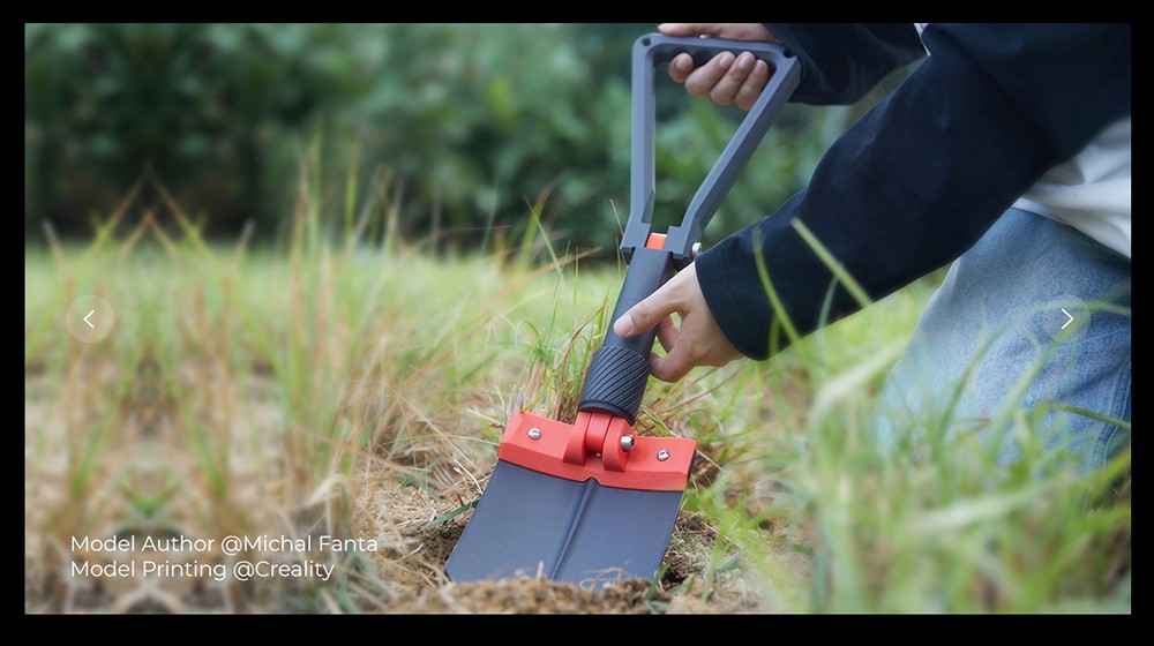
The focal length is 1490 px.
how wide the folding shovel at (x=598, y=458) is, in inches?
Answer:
About 5.4 inches, judging by the image.
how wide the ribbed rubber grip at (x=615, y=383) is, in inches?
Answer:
About 1.8 inches, judging by the image.
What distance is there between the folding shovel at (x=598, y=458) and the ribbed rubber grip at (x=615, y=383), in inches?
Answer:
Somewhere around 2.5 inches.
